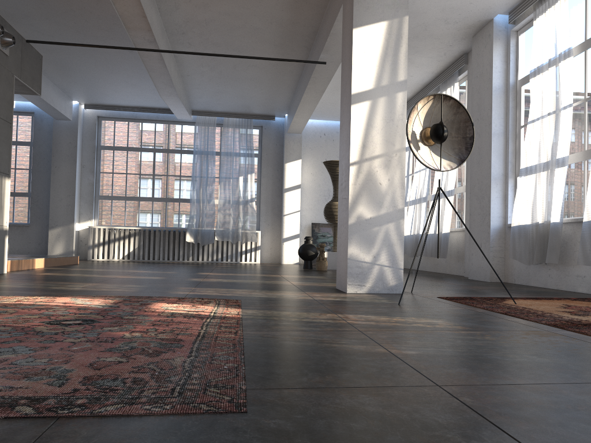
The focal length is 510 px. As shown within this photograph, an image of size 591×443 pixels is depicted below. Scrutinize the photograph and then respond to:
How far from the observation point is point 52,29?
847 cm

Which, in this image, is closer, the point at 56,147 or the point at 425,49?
the point at 425,49

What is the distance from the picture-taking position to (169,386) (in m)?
1.59

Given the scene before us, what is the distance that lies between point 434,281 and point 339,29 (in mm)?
3783

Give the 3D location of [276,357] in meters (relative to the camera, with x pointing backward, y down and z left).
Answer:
(-2.06, 0.50, 0.16)

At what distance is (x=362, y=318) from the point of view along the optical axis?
10.8 ft

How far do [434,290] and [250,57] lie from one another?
4.60 metres

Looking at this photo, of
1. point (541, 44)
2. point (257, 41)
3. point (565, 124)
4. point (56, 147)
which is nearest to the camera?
point (565, 124)

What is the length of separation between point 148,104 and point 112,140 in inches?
56.0

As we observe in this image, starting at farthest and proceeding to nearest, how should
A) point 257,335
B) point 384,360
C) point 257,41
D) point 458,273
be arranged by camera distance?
point 458,273, point 257,41, point 257,335, point 384,360

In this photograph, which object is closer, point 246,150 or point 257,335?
point 257,335

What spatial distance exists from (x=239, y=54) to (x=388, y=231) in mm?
5723

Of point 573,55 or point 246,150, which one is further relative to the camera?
point 246,150

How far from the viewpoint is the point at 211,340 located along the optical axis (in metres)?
2.36

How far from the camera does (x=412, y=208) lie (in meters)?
11.5

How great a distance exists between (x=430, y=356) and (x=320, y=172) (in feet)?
40.2

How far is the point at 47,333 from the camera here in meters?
2.41

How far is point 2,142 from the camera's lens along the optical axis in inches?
266

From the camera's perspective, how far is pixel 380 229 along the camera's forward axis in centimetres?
520

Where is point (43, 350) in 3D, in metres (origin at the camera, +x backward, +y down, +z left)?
(-2.04, 0.47, 1.09)

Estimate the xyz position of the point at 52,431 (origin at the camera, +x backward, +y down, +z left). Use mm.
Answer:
(-1199, 466, 622)

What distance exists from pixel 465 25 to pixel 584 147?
3039mm

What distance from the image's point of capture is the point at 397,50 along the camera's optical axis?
5281 mm
